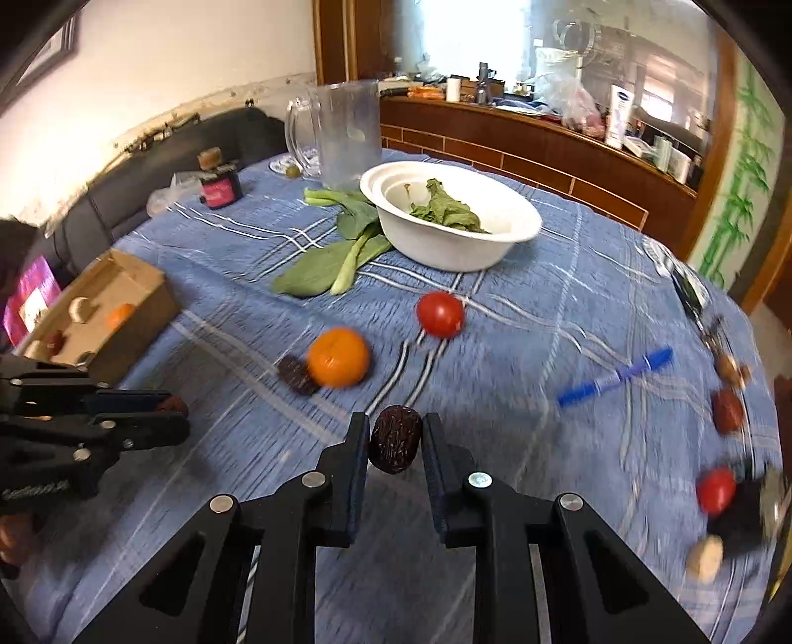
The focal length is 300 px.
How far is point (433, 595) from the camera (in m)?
0.099
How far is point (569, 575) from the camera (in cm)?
4.3
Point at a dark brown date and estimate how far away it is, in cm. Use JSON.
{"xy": [397, 428], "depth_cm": 11.3}
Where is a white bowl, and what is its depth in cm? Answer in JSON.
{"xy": [507, 215], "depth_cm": 24.1}
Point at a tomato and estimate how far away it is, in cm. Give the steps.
Location: (441, 314)
Endpoints: (417, 315), (464, 315)
Size in the image = 464 - 417 = 47 px
Physical size: about 3.0 cm
Distance from the camera = focal length * physical size / size in the image = 300 * 3.0 / 47 = 19.1 cm
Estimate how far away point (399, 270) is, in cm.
24.1
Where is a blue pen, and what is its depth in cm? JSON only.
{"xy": [625, 374], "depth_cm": 16.7}
